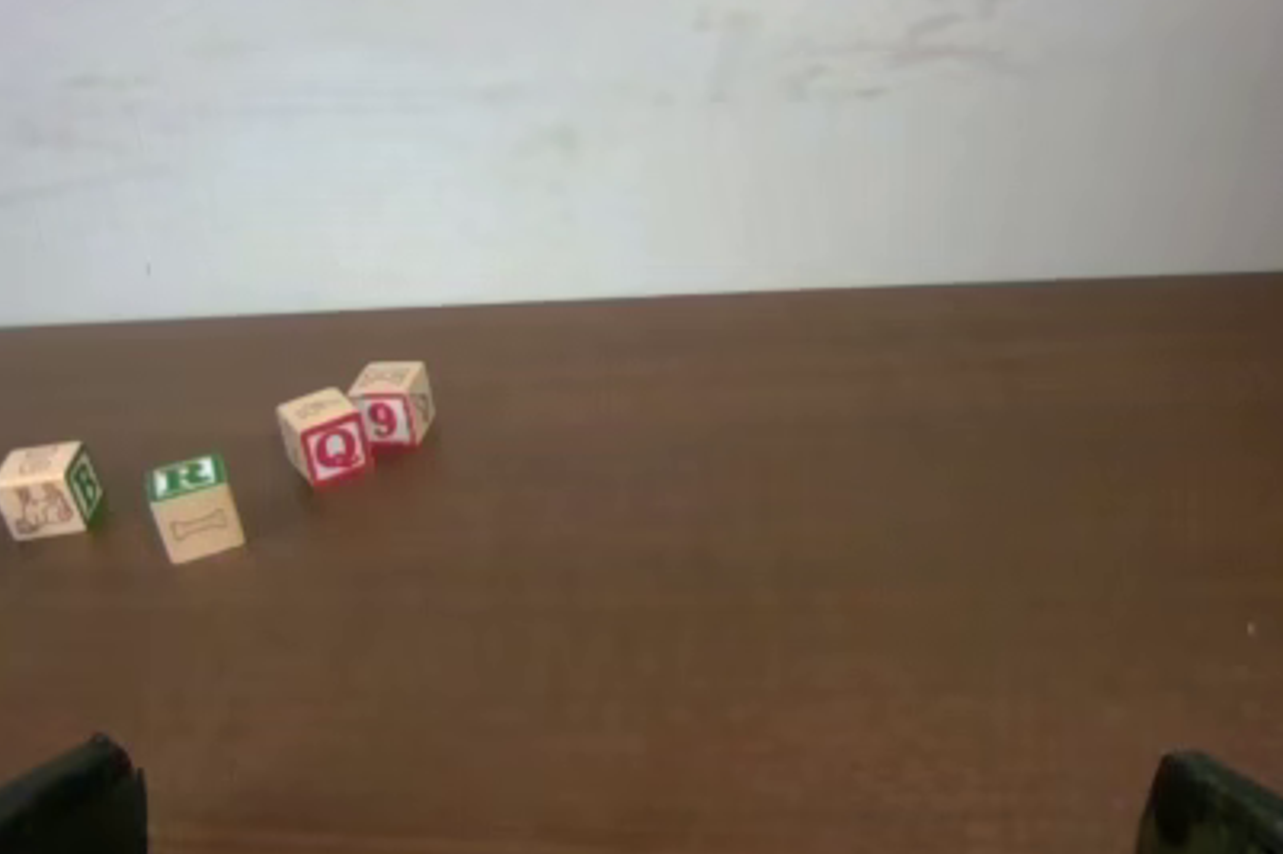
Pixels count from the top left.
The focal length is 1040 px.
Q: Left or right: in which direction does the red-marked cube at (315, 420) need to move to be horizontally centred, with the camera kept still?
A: Right
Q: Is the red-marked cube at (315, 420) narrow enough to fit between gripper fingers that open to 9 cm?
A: Yep
